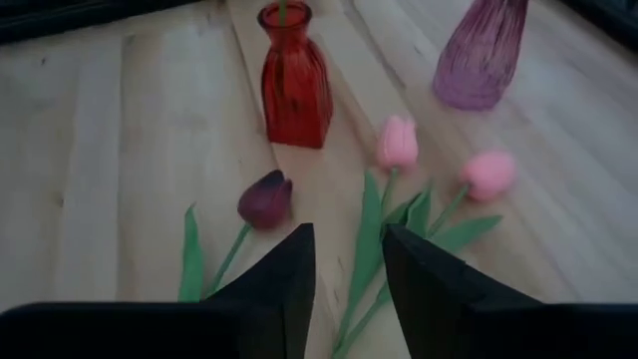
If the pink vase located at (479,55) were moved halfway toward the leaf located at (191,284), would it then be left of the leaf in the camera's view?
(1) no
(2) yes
(1) no
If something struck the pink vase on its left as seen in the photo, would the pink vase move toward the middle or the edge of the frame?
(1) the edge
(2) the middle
(1) the edge
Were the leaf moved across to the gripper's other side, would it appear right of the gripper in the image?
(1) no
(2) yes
(2) yes
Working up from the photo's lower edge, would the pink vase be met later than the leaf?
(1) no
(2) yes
(2) yes
